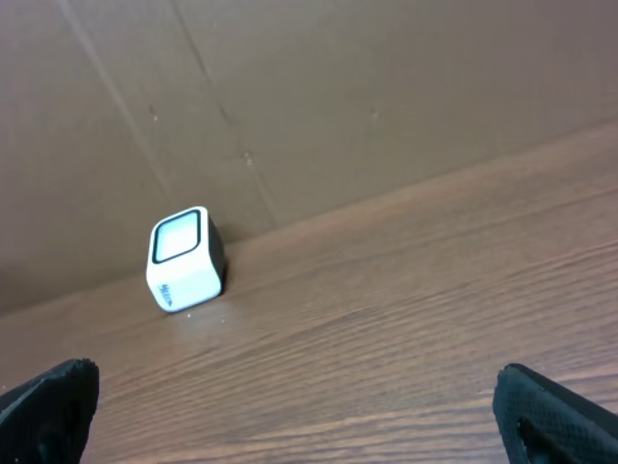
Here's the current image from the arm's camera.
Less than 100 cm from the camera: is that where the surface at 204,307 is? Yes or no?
yes
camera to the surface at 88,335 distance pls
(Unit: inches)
Around 22.9 in.
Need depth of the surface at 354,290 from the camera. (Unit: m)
0.438 m from the camera.
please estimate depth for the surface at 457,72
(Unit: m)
Approximately 0.530 m.
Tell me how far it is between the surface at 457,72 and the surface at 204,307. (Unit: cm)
I get 43.7 cm.
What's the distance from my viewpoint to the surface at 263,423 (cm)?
It's 33.0 cm away.
